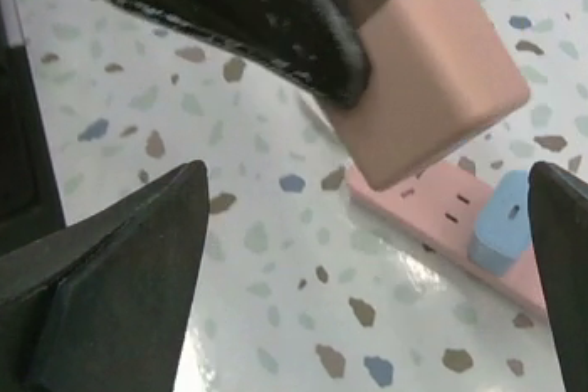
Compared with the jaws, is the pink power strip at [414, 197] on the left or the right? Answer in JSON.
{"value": "right"}

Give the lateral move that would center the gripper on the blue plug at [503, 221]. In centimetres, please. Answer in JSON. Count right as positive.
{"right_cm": 6.4}

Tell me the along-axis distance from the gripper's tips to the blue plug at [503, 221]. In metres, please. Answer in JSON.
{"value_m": 0.077}

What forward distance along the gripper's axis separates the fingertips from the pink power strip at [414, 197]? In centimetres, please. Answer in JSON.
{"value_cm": 11.4}

